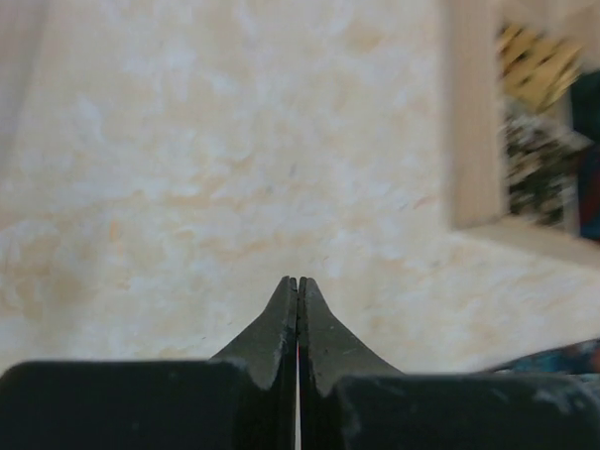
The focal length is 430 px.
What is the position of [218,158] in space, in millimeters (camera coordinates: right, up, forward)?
(-53, 43, 279)

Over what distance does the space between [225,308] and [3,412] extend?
0.237 meters

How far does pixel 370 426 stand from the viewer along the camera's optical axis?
1.24 inches

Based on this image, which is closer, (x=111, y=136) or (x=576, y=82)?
(x=111, y=136)

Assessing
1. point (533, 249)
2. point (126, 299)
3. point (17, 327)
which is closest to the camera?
point (17, 327)

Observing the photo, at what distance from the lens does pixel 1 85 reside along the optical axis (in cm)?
22.1

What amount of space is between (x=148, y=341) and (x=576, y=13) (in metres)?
0.628

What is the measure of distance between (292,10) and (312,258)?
0.194 metres

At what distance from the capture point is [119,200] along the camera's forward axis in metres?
0.242

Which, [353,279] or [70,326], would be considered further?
[353,279]

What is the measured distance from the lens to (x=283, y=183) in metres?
0.302

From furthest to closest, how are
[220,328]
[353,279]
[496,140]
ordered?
[496,140] > [353,279] > [220,328]

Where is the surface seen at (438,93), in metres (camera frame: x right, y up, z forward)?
(0.134, 0.126, 0.414)

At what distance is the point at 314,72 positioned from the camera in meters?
0.335

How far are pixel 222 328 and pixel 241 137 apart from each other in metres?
0.127

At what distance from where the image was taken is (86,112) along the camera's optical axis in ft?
0.791

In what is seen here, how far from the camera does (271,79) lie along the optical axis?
31.2cm

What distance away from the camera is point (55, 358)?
0.212m

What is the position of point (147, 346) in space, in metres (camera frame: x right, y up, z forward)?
(-0.085, -0.068, 0.236)

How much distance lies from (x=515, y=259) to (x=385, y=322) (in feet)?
0.620

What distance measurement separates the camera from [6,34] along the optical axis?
226 mm

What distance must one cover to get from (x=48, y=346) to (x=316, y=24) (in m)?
0.296

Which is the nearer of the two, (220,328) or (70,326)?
(70,326)
